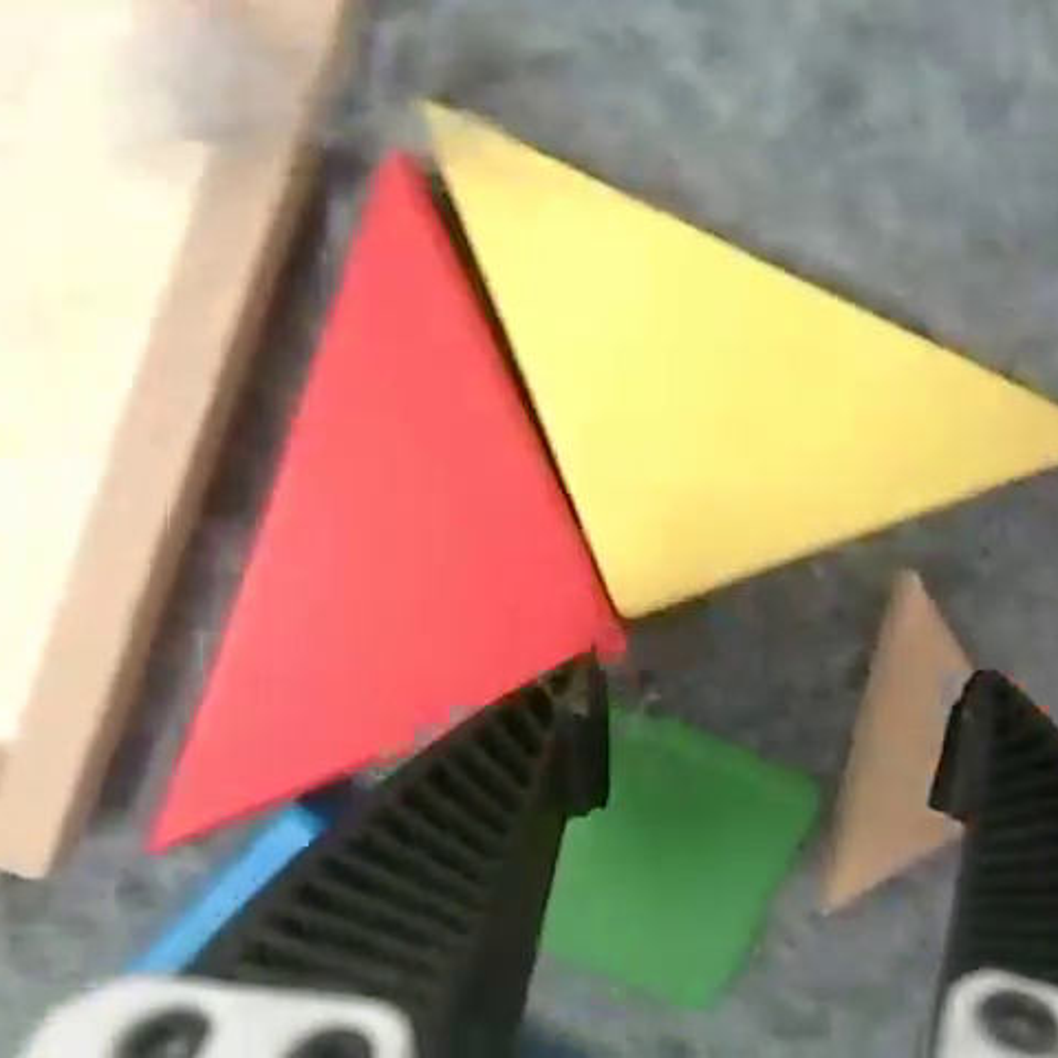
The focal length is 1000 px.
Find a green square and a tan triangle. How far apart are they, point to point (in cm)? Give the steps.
Green square: at (673, 851), depth: about 13.3 cm
Tan triangle: at (893, 739), depth: about 13.4 cm
Difference across the image: about 3.3 cm
Depth difference = 13.4 - 13.3 = 0.1 cm
Straight-line distance = sqrt(difference across the image^2 + depth difference^2) = sqrt(3.3^2 + 0.1^2) = 3.3 cm
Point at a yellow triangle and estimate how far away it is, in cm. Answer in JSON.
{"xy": [708, 397], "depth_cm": 12.9}
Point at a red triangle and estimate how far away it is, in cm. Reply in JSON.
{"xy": [389, 554], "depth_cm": 12.8}
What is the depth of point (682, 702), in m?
0.143
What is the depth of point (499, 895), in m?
0.088
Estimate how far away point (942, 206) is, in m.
0.135
